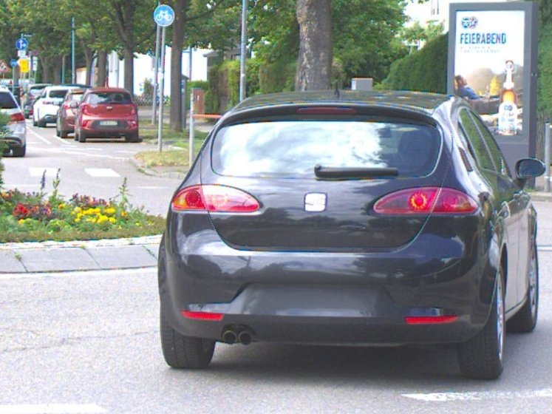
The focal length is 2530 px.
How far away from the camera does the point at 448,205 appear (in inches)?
473

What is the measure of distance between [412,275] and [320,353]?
0.58 metres

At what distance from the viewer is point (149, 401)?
1200 centimetres

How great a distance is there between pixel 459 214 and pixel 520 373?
4.20 ft

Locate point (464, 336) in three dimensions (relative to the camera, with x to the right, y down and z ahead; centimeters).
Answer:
(89, 61, 1204)

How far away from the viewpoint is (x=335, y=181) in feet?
39.5

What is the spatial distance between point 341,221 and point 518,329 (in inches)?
42.8

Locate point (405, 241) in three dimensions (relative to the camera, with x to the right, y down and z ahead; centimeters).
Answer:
(61, 16, 1192)

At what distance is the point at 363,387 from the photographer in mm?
12484

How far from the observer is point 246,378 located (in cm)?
1277

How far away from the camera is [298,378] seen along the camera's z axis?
42.0 ft

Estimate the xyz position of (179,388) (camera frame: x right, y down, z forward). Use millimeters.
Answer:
(-468, 879, 12360)

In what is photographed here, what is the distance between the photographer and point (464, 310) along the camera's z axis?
39.0ft

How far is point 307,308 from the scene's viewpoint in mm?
12039

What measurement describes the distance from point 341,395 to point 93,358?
1.96 metres

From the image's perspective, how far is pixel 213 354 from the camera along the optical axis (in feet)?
41.6
